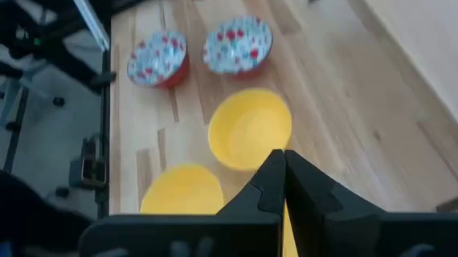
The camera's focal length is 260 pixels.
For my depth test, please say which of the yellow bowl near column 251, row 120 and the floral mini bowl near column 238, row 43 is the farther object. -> the floral mini bowl
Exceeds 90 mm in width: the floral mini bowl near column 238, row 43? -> yep
